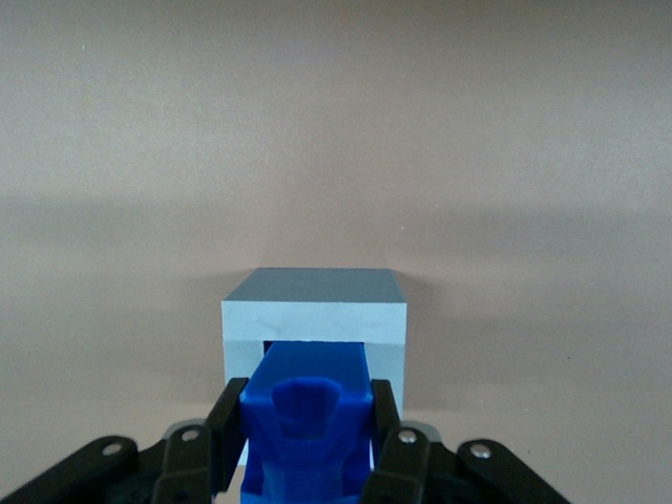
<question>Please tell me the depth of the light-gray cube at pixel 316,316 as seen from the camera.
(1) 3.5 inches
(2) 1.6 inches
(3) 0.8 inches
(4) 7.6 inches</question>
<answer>(4) 7.6 inches</answer>
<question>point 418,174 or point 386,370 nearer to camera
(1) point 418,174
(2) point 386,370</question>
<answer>(2) point 386,370</answer>
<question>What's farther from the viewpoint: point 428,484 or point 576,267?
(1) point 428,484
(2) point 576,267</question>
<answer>(2) point 576,267</answer>
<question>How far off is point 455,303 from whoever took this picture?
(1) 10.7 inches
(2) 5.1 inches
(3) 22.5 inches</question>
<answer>(1) 10.7 inches</answer>
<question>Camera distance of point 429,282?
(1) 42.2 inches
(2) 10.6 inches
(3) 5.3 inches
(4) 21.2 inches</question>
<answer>(2) 10.6 inches</answer>
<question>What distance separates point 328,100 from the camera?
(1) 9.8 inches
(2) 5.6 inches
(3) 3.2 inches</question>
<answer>(1) 9.8 inches</answer>
